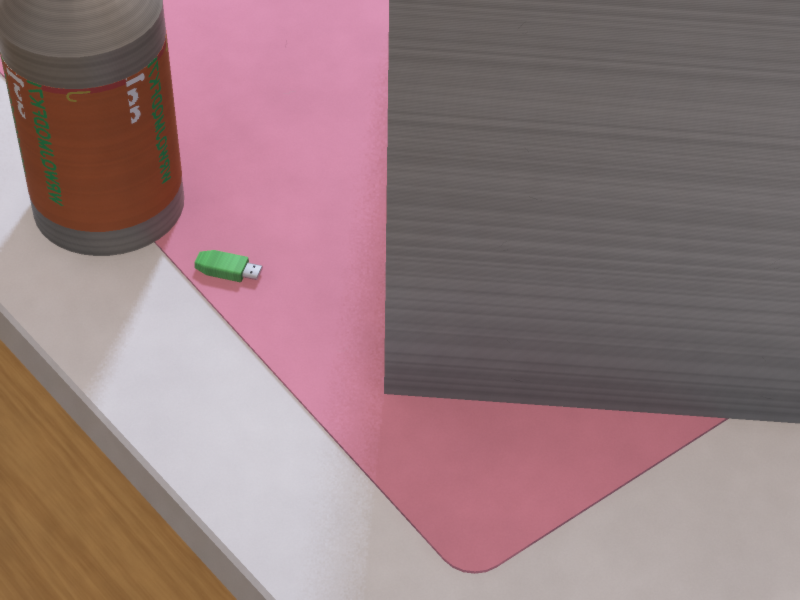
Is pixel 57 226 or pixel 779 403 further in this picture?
pixel 57 226

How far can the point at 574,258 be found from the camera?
0.61 m

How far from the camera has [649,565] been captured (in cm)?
61.8

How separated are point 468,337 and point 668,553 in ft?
0.37

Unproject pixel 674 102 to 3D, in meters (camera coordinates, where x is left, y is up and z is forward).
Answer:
(-0.092, 0.067, 0.549)

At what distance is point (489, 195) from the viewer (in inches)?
23.10

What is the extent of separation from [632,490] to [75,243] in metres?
0.27

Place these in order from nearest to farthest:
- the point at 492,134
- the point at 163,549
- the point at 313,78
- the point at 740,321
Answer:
the point at 492,134
the point at 740,321
the point at 313,78
the point at 163,549

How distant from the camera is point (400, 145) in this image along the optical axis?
0.57m

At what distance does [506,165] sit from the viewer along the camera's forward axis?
0.58 meters

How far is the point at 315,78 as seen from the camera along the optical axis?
0.81 metres

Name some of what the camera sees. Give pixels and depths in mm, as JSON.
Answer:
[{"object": "plug", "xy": [226, 266], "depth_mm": 712}]

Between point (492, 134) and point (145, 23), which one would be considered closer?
point (492, 134)

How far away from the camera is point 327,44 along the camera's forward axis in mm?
831

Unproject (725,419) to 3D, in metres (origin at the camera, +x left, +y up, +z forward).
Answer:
(-0.133, -0.049, 0.666)

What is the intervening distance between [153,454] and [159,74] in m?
0.16

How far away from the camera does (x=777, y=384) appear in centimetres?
64.8

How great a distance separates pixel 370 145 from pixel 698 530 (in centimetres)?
25.5
